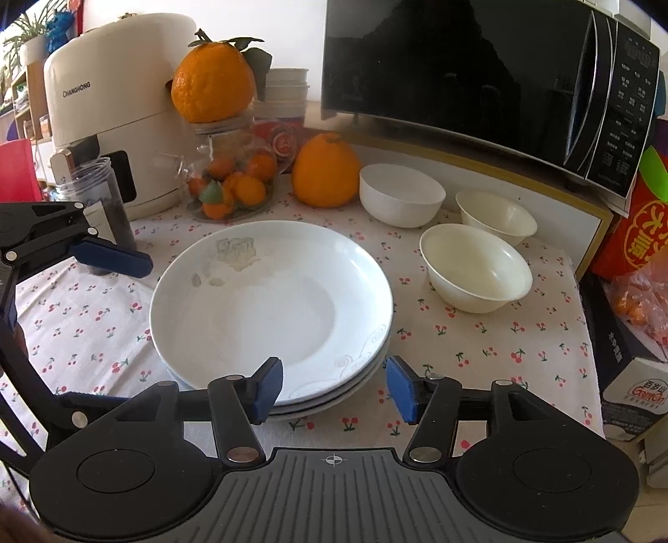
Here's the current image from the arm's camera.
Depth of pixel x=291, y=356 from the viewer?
Depth: 21.3 centimeters.
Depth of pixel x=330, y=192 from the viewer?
Depth: 37.0 centimeters.
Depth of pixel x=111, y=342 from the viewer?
Depth: 21.8 centimeters.
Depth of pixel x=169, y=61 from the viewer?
Depth: 28.0 centimeters.
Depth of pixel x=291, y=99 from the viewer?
Depth: 37.2 centimeters.
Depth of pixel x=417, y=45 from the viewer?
Depth: 28.1 centimeters.
